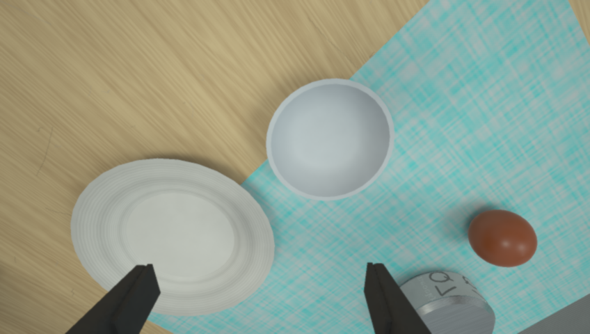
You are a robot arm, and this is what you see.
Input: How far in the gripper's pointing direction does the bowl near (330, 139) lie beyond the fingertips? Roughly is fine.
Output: 9 centimeters
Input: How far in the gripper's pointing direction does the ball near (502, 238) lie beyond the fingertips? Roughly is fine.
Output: 7 centimeters
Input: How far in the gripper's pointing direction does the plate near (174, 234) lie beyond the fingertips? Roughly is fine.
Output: 9 centimeters
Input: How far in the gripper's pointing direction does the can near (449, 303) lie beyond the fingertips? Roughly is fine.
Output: 7 centimeters
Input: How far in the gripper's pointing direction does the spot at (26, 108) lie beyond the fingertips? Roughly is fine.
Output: 9 centimeters
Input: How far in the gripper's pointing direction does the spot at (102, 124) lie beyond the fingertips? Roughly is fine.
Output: 9 centimeters
